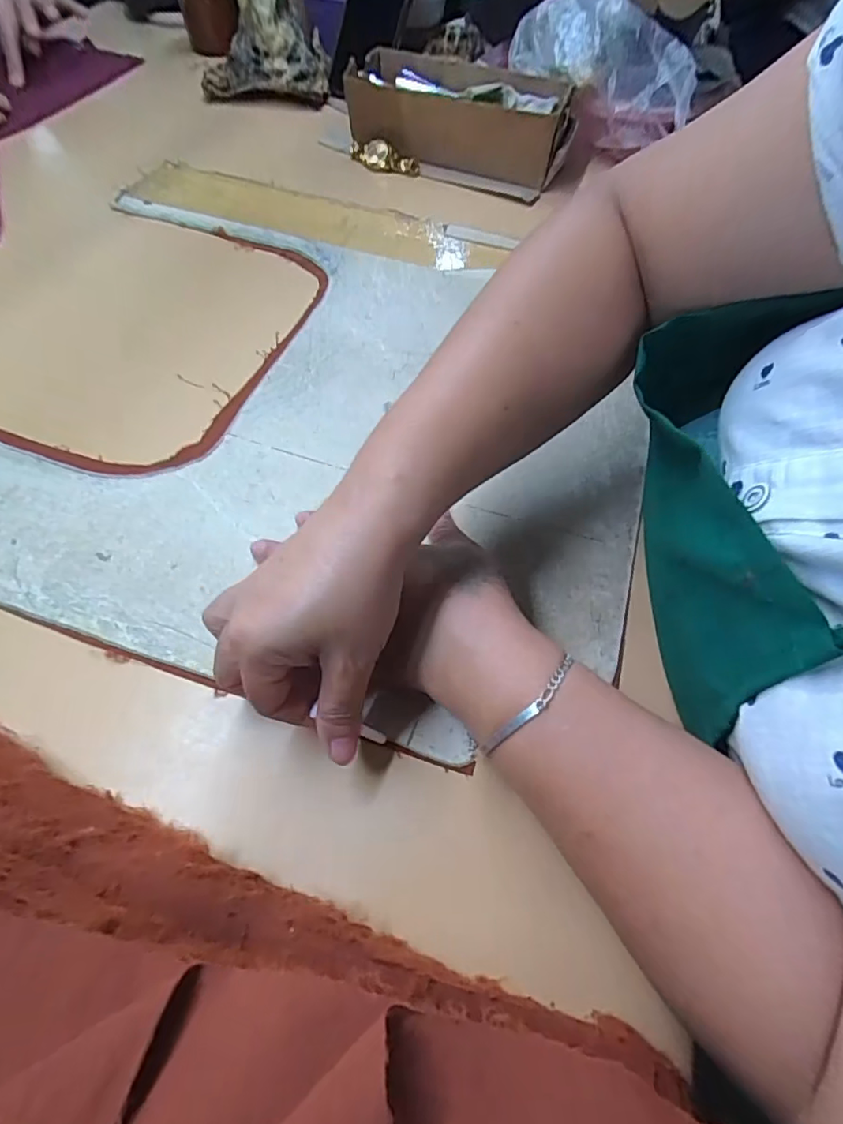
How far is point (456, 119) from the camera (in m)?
0.521
